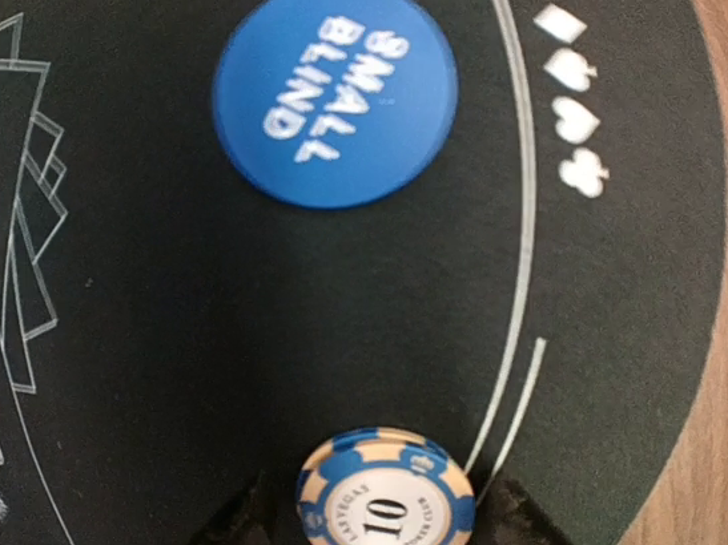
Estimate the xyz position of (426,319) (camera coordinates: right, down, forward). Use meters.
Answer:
(0.013, 0.010, 0.090)

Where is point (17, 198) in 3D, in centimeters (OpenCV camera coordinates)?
(-9.6, -2.0, 9.7)

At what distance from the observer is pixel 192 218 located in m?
0.092

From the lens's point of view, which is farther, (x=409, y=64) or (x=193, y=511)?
(x=193, y=511)

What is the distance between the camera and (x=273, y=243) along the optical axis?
9.1 centimetres

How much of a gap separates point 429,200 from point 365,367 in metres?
0.037

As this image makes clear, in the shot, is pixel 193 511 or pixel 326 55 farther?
pixel 193 511

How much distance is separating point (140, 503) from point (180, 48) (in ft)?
0.393

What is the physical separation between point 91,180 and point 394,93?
0.245 ft

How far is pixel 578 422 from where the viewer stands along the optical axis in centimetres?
8.9

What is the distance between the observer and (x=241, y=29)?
0.270 ft

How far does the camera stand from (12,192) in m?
0.097

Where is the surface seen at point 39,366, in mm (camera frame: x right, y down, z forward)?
(-93, 27, 103)

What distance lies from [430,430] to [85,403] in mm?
91

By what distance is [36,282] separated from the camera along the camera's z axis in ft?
0.327

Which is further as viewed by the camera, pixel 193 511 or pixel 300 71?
pixel 193 511

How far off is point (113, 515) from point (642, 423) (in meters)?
0.148

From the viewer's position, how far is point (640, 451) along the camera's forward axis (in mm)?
89

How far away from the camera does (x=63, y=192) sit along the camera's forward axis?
0.313 feet

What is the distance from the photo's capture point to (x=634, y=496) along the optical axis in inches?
3.55

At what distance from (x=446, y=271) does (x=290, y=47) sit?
0.055 meters
